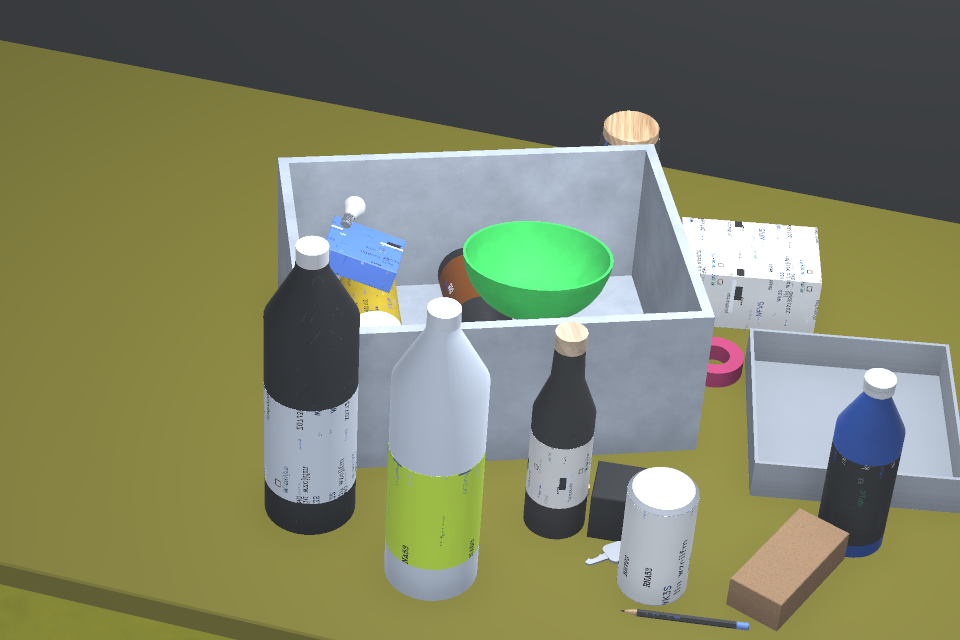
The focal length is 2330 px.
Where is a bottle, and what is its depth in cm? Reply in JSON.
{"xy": [864, 464], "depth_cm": 217.4}
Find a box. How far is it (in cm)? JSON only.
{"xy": [787, 569], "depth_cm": 217.9}
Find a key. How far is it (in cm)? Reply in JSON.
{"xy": [607, 554], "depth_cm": 222.8}
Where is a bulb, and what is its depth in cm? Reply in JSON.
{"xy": [352, 210], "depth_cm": 242.4}
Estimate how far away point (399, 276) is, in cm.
253.7
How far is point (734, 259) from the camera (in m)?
2.50
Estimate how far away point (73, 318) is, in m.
2.48
